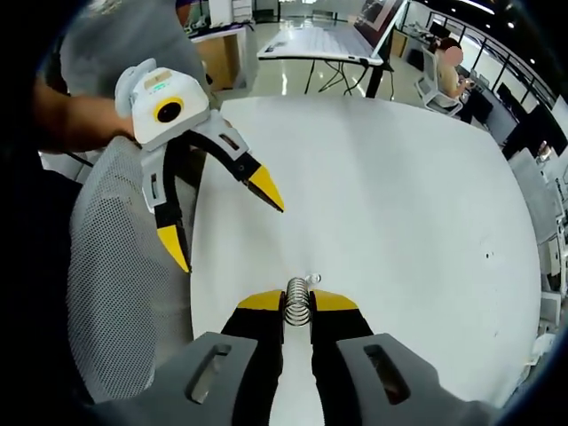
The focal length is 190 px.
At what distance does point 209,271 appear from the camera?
0.783ft

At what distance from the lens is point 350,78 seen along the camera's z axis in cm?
186.2

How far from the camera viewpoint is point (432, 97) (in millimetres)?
1110

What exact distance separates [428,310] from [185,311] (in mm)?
379

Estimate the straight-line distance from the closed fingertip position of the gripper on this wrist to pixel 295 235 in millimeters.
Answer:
141

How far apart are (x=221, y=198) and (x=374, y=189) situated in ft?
0.842

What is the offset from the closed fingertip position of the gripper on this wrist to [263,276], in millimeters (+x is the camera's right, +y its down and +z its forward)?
(-42, 29, 113)

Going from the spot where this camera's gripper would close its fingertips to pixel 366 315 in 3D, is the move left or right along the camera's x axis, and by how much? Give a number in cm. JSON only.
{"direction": "right", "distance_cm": 9.8}

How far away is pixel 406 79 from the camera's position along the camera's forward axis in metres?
2.215

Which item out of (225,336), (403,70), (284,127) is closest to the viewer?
(225,336)

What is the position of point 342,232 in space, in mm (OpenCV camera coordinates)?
(74, 36, 266)

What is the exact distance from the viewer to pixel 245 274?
9.38 inches

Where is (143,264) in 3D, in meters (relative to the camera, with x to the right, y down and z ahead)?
(-0.203, 0.077, 0.190)

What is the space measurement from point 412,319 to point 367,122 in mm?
412

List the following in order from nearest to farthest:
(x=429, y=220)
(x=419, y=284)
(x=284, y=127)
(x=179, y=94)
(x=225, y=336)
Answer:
(x=225, y=336) < (x=179, y=94) < (x=419, y=284) < (x=429, y=220) < (x=284, y=127)

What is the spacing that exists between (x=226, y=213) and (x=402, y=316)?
31.2cm

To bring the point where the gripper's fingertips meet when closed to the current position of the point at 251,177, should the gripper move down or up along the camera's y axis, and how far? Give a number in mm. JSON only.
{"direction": "up", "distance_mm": 91}

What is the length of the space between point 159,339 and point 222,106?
517mm

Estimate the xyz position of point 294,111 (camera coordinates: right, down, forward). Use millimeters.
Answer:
(7, -224, 394)

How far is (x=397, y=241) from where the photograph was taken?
259 millimetres

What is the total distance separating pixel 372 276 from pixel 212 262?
22.8cm

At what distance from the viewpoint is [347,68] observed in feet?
6.689

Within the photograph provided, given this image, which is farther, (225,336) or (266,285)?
(266,285)

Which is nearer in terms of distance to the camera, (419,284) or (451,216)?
(419,284)

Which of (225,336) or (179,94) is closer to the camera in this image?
(225,336)

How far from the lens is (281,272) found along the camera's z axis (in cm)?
24.0

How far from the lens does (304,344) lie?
0.643ft
